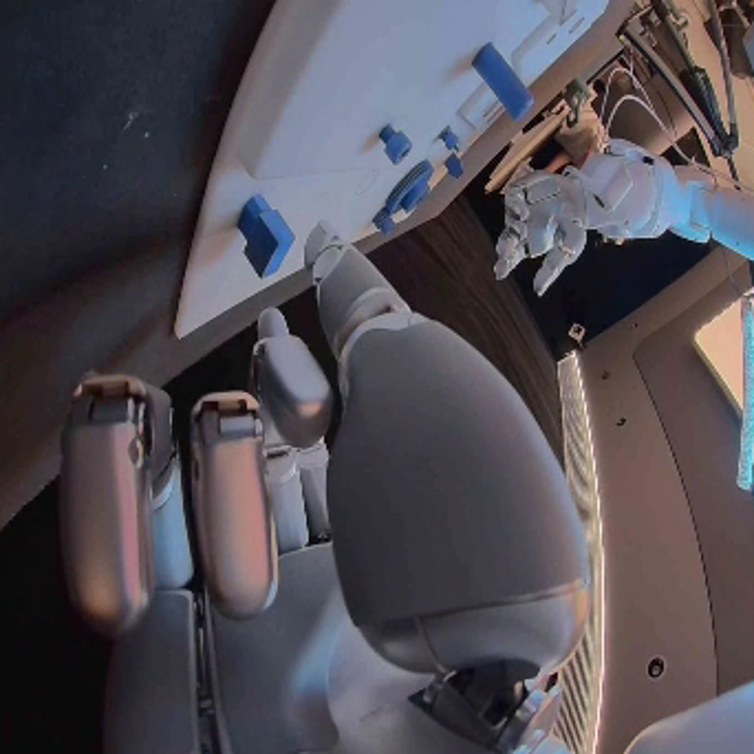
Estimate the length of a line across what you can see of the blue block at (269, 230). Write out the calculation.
Real size ≈ 2.1 cm
Endpoints: (244, 247), (283, 221)
Size in pixels = √((283 - 244)² + (247 - 221)²) = 47 px
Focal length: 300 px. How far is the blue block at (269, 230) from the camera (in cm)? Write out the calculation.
Distance from the camera = focal length · real size / size in pixels = 300 · 2.1 / 47 = 13.4 cm
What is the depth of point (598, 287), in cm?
242.9
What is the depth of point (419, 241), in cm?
143.2
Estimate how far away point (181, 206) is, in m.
0.10
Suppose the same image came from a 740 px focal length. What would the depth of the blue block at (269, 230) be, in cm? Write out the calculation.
Distance from the camera = focal length · real size / size in pixels = 740 · 2.1 / 47 = 33.1 cm
